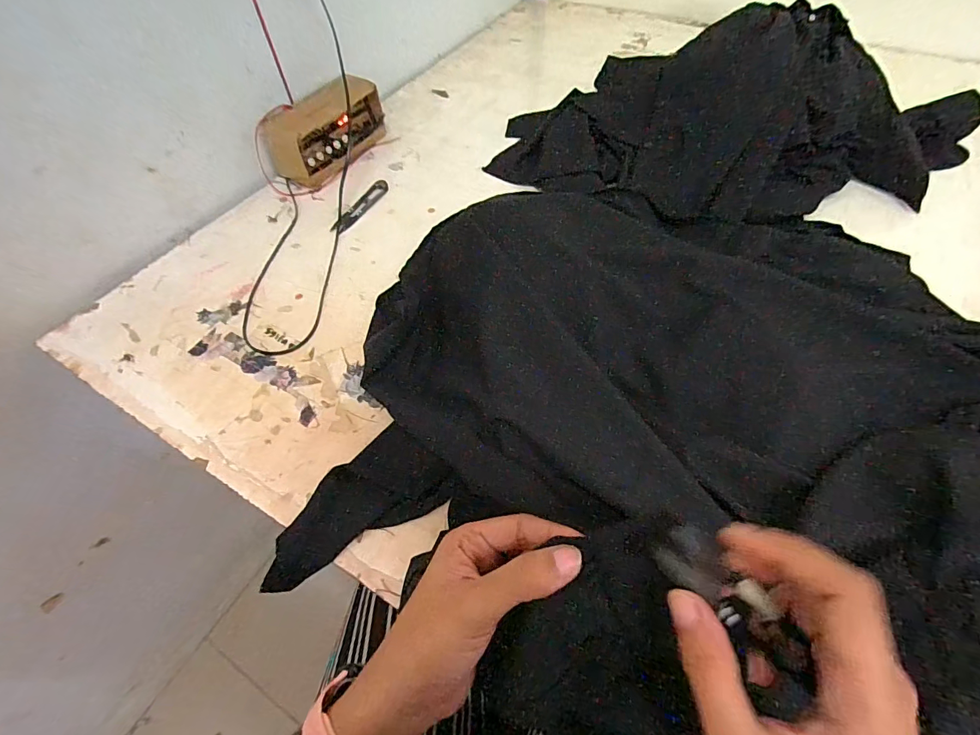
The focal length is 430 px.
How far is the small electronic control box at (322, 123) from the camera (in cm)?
66.1
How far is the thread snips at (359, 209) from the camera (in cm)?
61.5
